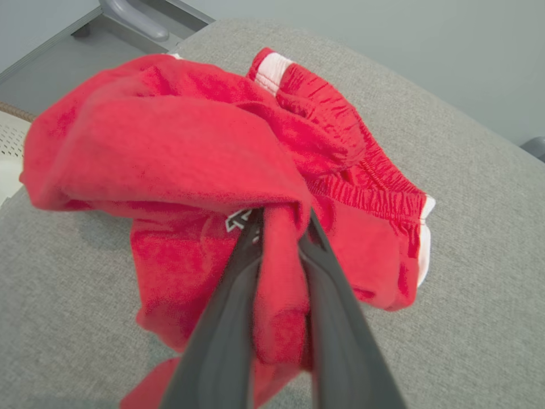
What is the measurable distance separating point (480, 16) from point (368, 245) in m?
0.48

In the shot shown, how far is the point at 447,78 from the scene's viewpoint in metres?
0.49

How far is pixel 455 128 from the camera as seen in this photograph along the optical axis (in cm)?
24.9

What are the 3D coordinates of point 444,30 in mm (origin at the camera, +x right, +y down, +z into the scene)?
(284, -288, 438)

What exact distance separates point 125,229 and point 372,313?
0.15 m

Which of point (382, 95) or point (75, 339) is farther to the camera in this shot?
point (382, 95)

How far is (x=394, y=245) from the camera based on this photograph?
6.00 inches

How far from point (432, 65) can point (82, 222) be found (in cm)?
58.1

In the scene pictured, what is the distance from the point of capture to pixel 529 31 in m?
0.38

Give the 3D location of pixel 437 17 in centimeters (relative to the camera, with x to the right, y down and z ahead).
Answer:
(26.8, -30.3, 42.9)

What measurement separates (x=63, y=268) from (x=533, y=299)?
302 mm

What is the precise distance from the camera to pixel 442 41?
45.2 centimetres

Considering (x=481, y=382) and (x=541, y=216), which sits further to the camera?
(x=541, y=216)

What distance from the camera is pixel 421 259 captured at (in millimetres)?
160

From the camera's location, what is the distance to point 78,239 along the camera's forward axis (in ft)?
0.52

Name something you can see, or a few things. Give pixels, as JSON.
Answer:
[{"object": "garment", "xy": [167, 142]}]

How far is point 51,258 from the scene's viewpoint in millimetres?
154

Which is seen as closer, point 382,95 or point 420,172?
point 420,172
